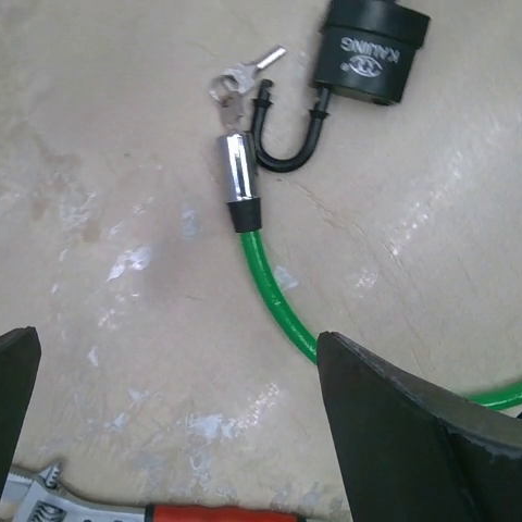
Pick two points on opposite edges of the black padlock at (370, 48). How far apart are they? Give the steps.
Real size ~ 5.2 cm
Edges: (322, 38), (414, 58)
Apparent size = sqrt((414 - 322)**2 + (58 - 38)**2) = 94 px
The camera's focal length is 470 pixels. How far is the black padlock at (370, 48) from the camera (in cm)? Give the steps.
Depth = focal length * real size / apparent size = 470 * 5.2 / 94 = 26.0 cm
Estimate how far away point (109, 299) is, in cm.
30.4
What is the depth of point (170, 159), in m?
0.291
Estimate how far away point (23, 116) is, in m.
0.290
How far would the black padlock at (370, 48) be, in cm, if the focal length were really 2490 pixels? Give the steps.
Depth = focal length * real size / apparent size = 2490 * 5.2 / 94 = 137.7 cm
